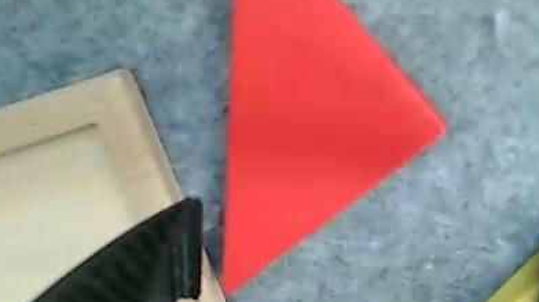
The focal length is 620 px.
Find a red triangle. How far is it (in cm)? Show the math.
Position in the image: (327, 115)
Endpoints: (231, 93), (426, 101)
Size in pixels = √((426 − 231)² + (101 − 93)²) = 195 px
True size ≈ 4.4 cm
Distance = focal length × true size / size in pixels = 620 × 4.4 / 195 = 14.0 cm
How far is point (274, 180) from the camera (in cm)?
14.9
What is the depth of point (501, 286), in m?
0.156
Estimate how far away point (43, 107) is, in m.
0.146
